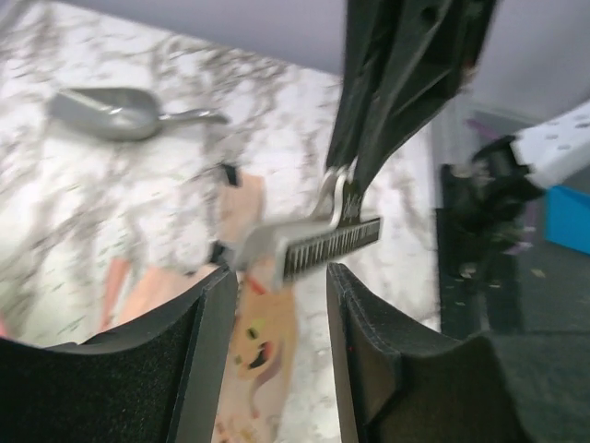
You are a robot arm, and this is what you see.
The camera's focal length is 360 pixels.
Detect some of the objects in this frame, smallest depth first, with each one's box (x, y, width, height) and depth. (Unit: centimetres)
- gray metal scoop: [48, 88, 182, 53], 49.6 cm
- blue box: [545, 186, 45, 69], 60.7 cm

